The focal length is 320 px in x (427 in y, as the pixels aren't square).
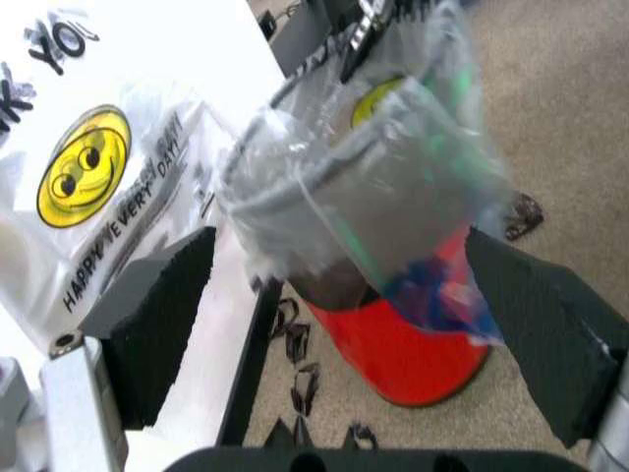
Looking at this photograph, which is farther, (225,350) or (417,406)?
(225,350)

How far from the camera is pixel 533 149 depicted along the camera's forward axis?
475 mm

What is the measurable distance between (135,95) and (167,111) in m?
0.043

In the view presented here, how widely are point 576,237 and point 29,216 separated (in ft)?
2.005

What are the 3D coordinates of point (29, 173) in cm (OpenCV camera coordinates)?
(-29.9, -5.2, 33.7)

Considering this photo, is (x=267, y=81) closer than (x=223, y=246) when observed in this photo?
No

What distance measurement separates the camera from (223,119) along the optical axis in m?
0.598

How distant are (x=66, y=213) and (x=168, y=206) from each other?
11.1 cm

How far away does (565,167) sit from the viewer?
0.430 meters

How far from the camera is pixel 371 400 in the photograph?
0.447 m

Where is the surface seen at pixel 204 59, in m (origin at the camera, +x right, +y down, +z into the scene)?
(-0.195, -0.245, 0.581)

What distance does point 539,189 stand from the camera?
0.436 m

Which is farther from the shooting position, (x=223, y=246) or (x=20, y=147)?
(x=223, y=246)

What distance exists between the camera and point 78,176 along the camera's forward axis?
36.4cm

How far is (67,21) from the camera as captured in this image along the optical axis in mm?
356

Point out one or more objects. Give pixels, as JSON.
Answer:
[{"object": "garbage bag", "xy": [432, 284]}]

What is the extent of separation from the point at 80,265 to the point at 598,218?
0.606m

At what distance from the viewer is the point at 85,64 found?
36.0cm
